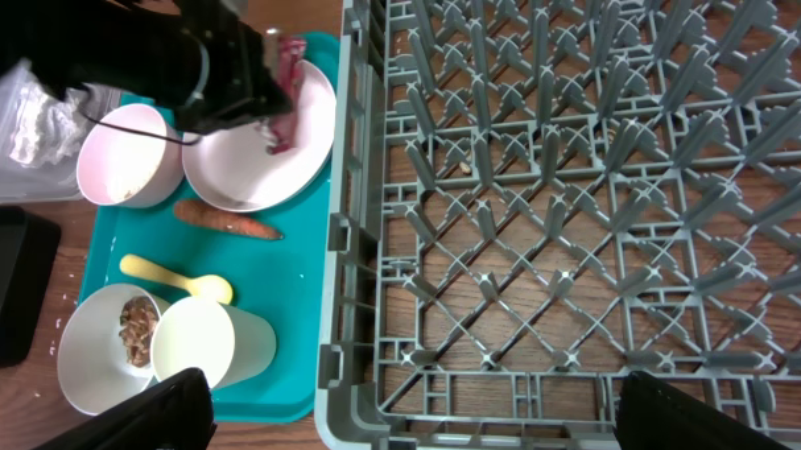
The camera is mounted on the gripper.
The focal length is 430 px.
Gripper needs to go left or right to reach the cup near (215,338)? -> left
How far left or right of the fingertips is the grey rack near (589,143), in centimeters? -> right: 15.2 centimeters
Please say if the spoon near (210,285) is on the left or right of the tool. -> left
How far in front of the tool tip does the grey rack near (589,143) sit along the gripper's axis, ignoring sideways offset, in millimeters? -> 303 millimeters
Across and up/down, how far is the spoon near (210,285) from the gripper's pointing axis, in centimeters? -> left: 20.5 centimeters, then down: 15.2 centimeters
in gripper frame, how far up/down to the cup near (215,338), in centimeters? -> down: 14.2 centimeters
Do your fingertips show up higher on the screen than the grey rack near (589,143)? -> no
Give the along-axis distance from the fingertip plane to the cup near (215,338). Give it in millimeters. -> 198 millimeters
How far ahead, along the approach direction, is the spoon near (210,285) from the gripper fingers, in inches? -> 11.6 inches
